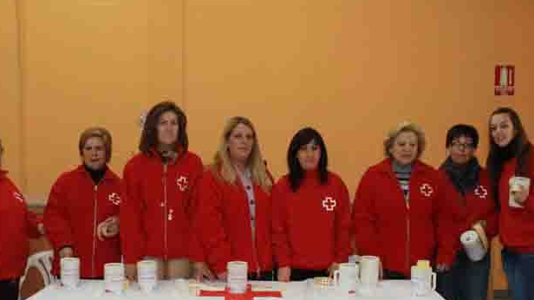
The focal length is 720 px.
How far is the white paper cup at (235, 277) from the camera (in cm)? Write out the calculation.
Opposite edges: (237, 260), (236, 293)
Physical span ≈ 12.6 cm
Apparent span = √((237 - 236)² + (293 - 260)²) = 33 px
Distance = focal length · physical span / apparent span = 720 · 12.6 / 33 = 274.9 cm
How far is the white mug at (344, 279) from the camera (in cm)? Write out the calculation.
Opposite edges: (347, 262), (347, 293)
Physical span ≈ 11.9 cm
Apparent span = 293 - 262 = 31 px
Distance = focal length · physical span / apparent span = 720 · 11.9 / 31 = 276.4 cm
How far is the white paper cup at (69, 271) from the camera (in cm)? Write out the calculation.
Opposite edges: (69, 257), (69, 286)
Physical span ≈ 11.7 cm
Apparent span = 286 - 257 = 29 px
Distance = focal length · physical span / apparent span = 720 · 11.7 / 29 = 290.5 cm
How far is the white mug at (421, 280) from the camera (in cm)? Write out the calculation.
Opposite edges: (417, 266), (417, 295)
Physical span ≈ 10.9 cm
Apparent span = 295 - 266 = 29 px
Distance = focal length · physical span / apparent span = 720 · 10.9 / 29 = 270.6 cm
